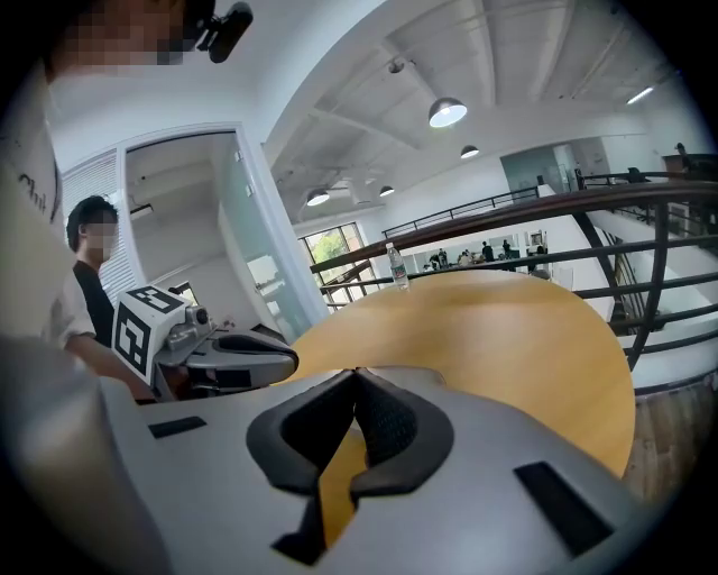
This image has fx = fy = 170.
[request] Is point (x=416, y=194) farther from the camera than point (x=258, y=270), or is it the other way around?
A: point (x=258, y=270) B: point (x=416, y=194)
[reply] B
[request] If you stretched a string from point (x=416, y=194) straight to point (x=377, y=216), how long would it be?
A: 0.38 metres B: 0.80 metres C: 1.68 metres D: 3.52 metres
[reply] C
[request] quick q: point (x=377, y=216) under 10 metres from the cam?
A: Yes B: No
[reply] A
[request] Give me the depth of point (x=347, y=231).
A: 10.93 metres B: 38.50 metres C: 5.83 metres D: 20.52 metres
[reply] C
[request] What distance is point (x=388, y=189) from the camera at?
A: 1.17 metres B: 0.56 metres C: 5.07 metres D: 2.44 metres
[reply] C
[request] How far is point (x=438, y=134) to point (x=258, y=270)?
A: 5.96 metres B: 8.87 metres C: 2.69 metres D: 4.00 metres
[reply] A
